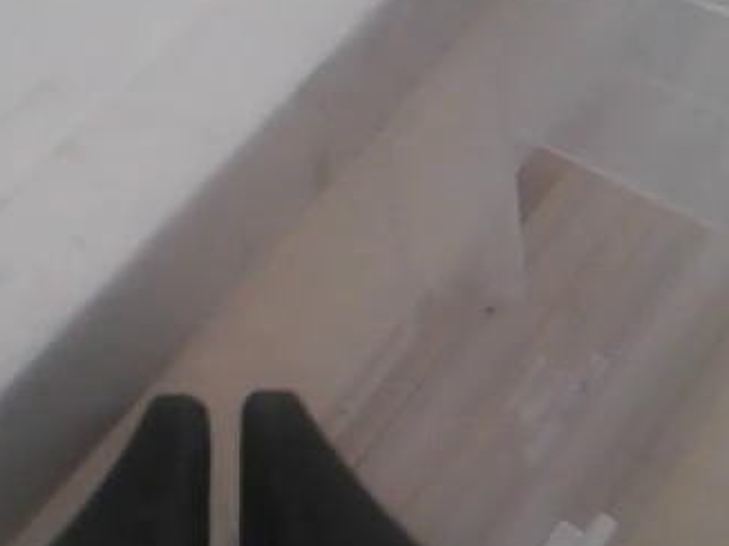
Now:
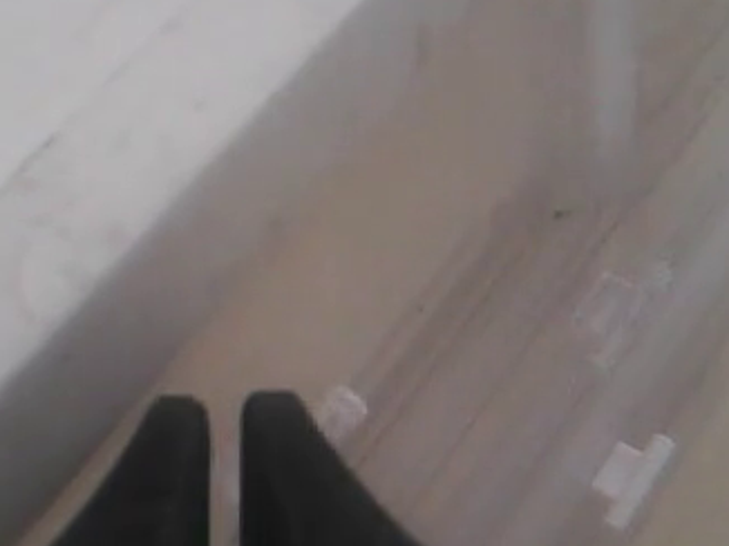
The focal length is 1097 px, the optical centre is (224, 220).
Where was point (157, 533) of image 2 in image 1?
on the gripper
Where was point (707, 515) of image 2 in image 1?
out of view
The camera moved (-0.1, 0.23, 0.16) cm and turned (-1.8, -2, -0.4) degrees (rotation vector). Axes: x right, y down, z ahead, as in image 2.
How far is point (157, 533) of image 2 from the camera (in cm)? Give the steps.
In image 1: it moves with the camera, so can't triangulate
Estimated depth: about 8.4 cm
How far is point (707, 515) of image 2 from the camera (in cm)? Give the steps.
In image 1: out of view, so can't triangulate
Estimated depth: about 29.7 cm
